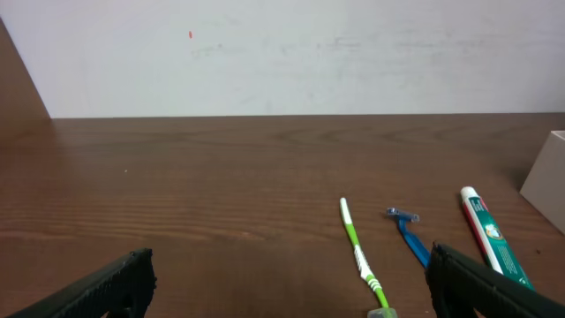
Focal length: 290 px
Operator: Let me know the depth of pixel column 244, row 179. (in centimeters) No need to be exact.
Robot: Around 42 cm.
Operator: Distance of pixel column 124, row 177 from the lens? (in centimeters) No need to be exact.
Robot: Around 44 cm.
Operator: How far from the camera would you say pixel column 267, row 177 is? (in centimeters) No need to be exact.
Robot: Around 43 cm.
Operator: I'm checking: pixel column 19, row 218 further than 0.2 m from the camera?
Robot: Yep.
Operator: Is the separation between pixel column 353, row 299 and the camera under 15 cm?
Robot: Nope.
